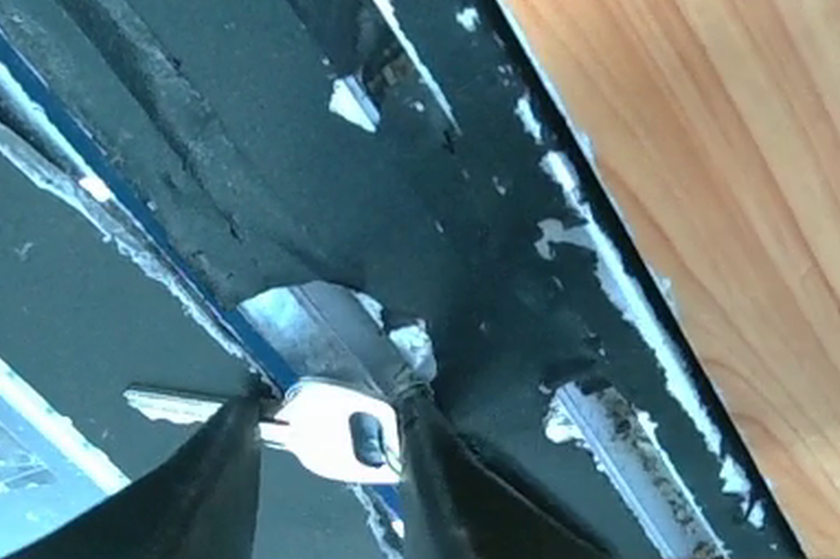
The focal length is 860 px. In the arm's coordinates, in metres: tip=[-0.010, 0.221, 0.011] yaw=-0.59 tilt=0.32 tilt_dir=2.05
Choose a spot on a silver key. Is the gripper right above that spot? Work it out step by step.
Silver key: at (341, 437)
Going straight down, the gripper lands at: (329, 418)
Error right in the picture ~ 0.003 m
Error up in the picture ~ -0.003 m
Picture right, in the arm's axes = (cos(yaw), sin(yaw)) = (cos(-0.59), sin(-0.59)) = (0.831, -0.556)
Picture up, in the arm's axes = (-sin(yaw), cos(yaw)) = (0.556, 0.831)
Move = error right * picture right + error up * picture up = 0.003 * (0.831, -0.556) + (-0.003) * (0.556, 0.831) = (0.001, -0.004) m
Goal = tip + move = (-0.010, 0.221) + (0.001, -0.004) = (-0.009, 0.217) m
Length of the move = sqrt(0.001**2 + (-0.004)**2) = 0.004 m
Lined up (within 0.02 m)? 0.004 < 0.02, so yes
